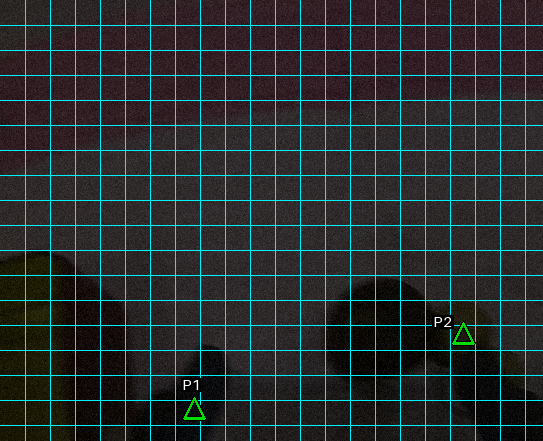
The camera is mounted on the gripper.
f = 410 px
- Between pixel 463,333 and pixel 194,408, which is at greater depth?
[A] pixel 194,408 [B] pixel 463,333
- B
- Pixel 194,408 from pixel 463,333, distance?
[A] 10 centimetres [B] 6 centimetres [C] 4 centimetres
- A
